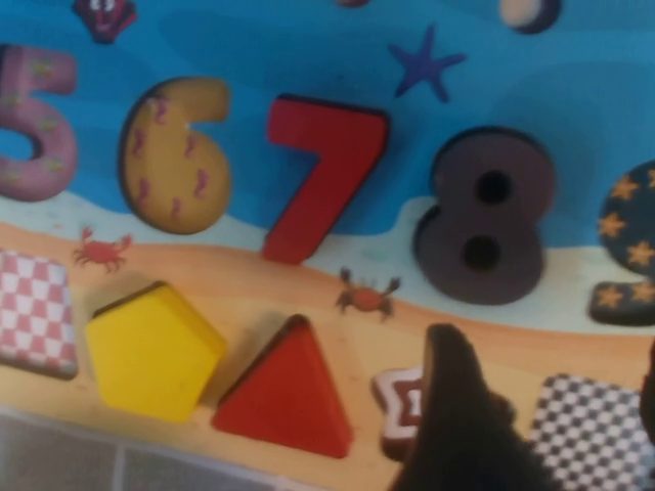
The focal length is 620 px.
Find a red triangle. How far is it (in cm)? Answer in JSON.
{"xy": [288, 393], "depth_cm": 16.0}
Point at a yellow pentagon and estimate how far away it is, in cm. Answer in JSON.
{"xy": [155, 349], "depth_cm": 16.0}
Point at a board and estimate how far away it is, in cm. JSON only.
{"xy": [308, 42], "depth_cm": 14.2}
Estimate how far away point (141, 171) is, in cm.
15.9
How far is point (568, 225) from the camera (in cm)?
14.1
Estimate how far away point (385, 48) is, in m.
0.14
